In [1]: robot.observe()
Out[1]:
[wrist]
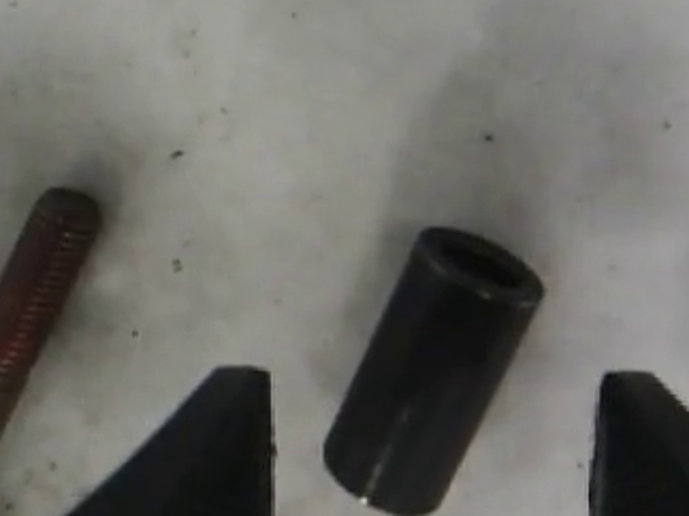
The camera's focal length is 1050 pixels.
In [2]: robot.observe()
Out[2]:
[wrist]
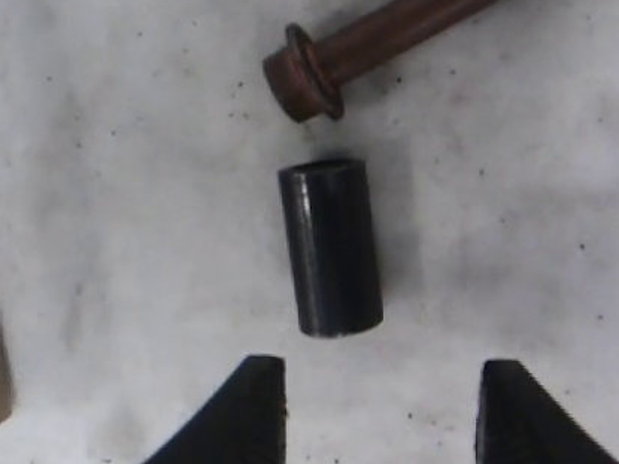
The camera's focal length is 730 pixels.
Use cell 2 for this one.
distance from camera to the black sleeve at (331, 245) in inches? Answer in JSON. {"value_in": 5.6}
